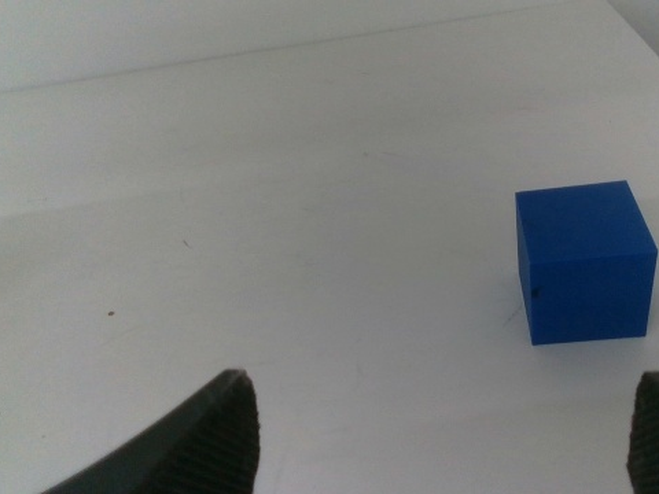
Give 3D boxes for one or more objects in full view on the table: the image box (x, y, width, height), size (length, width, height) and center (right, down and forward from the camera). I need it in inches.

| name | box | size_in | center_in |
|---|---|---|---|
| blue cube | [516, 181, 142, 163] | [2.1, 1.8, 2.0] | [4.4, 0.4, 10.6] |

